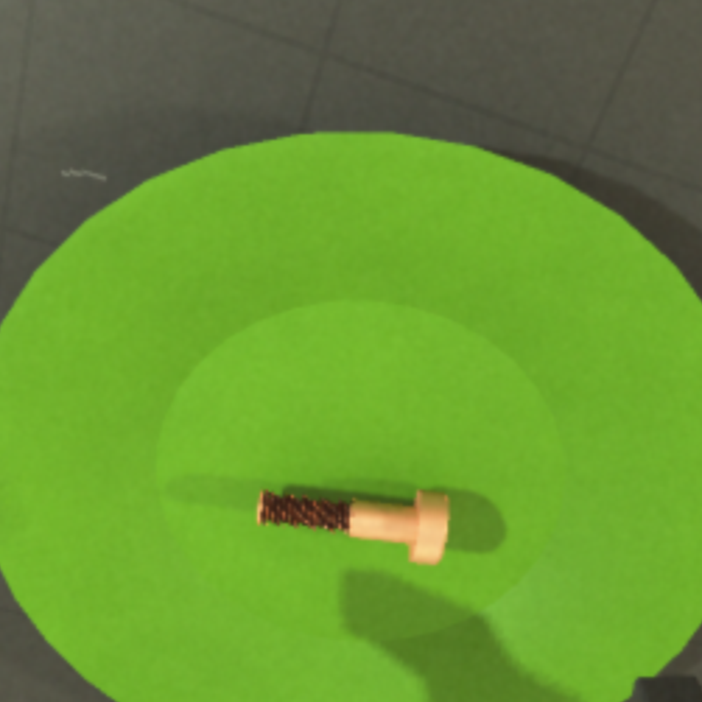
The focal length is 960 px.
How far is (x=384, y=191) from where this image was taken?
0.541 feet

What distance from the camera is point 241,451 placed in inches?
7.89

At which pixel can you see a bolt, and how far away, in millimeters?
(367, 521), 194 millimeters

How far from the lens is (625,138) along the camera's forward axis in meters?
0.174

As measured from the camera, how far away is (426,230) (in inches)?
6.69

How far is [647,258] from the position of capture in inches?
6.52

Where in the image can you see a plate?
(378,392)
